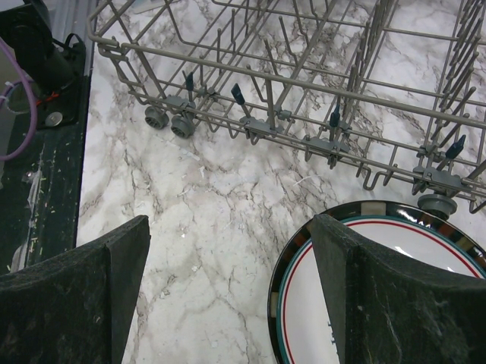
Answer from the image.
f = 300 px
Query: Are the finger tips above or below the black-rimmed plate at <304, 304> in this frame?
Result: above
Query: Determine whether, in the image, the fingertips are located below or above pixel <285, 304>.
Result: above
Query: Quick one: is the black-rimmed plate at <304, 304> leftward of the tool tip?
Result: no
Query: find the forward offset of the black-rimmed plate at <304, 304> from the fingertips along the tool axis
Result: 10 millimetres
